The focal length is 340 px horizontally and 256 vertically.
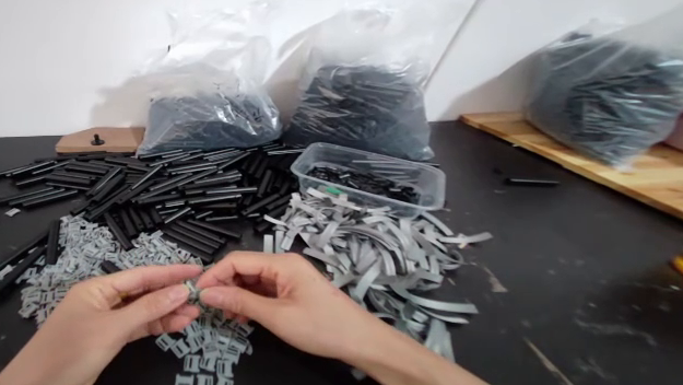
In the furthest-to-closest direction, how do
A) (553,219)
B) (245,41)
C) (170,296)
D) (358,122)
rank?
(553,219)
(358,122)
(245,41)
(170,296)

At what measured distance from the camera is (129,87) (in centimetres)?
49.2

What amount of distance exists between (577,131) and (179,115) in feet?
2.188

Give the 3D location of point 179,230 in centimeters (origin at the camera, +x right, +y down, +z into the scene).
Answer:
(-17.8, 6.4, 37.6)

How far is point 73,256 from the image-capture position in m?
0.306

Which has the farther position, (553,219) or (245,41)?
(553,219)

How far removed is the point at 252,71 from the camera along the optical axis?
0.471 metres

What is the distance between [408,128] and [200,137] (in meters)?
0.311

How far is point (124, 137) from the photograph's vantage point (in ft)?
1.690

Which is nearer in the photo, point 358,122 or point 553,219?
point 358,122

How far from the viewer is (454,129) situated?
862 mm

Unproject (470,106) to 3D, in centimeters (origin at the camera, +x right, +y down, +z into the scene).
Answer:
(26.8, -25.6, 87.4)

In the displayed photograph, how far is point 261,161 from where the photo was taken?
1.676ft

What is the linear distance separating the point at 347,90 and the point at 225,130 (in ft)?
0.626

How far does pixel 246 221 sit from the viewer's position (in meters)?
0.430

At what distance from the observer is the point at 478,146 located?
2.579 feet

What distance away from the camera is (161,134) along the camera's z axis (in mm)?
475

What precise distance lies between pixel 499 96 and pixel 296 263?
76.4 cm

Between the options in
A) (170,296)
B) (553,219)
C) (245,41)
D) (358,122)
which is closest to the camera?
(170,296)

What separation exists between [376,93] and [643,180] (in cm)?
45.0

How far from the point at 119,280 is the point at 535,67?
0.873 meters

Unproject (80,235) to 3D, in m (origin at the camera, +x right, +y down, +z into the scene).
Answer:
(-0.276, 0.072, 0.327)
